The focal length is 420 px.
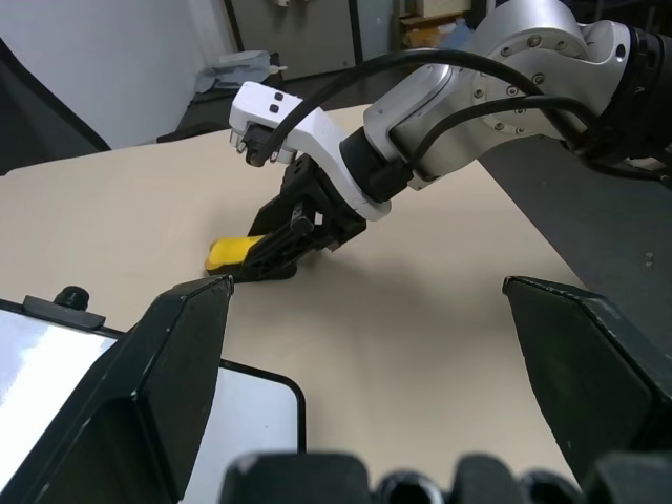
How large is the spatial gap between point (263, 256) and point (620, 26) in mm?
243

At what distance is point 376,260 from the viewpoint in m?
0.324

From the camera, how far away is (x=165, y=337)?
6.6 cm

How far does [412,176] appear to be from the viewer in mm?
251

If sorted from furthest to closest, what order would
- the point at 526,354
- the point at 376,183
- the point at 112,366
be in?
the point at 376,183 → the point at 526,354 → the point at 112,366

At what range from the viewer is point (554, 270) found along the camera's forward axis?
290 millimetres

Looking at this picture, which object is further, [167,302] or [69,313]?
[69,313]

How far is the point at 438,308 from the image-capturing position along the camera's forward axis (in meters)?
0.281

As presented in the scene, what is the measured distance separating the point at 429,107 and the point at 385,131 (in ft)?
0.093

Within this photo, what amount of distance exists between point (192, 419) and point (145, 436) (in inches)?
0.59

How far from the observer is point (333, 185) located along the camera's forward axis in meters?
0.260

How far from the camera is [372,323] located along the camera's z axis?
28.1 centimetres

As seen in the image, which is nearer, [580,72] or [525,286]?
[525,286]

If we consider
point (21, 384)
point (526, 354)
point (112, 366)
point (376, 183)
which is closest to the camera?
point (112, 366)

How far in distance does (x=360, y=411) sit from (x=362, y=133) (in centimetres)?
16.4

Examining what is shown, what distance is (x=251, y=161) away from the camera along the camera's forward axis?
0.741 feet

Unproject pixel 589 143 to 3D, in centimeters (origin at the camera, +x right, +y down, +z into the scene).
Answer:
(13.8, -6.0, 22.4)

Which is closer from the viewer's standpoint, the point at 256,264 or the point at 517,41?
the point at 517,41

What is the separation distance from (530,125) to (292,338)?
196 mm

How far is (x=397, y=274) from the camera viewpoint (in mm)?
310

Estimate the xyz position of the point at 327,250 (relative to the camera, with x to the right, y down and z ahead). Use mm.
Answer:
(-8, -3, 343)

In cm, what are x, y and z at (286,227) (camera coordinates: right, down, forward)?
(-3.4, -1.8, 28.0)

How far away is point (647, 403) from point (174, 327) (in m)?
0.073
